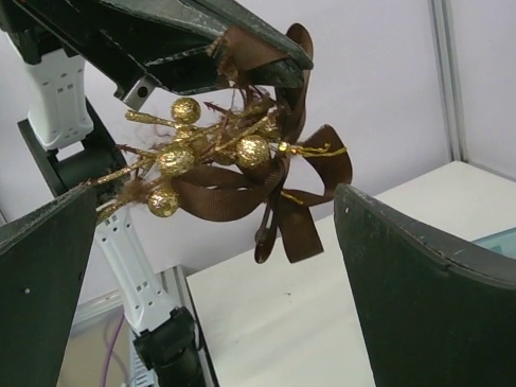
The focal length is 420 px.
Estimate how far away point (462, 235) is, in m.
0.762
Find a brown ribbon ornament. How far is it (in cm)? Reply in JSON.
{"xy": [217, 194], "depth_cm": 16.3}
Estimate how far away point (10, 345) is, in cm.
8.8
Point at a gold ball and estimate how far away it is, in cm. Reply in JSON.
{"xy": [252, 150], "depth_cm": 15.5}
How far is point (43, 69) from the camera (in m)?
0.361
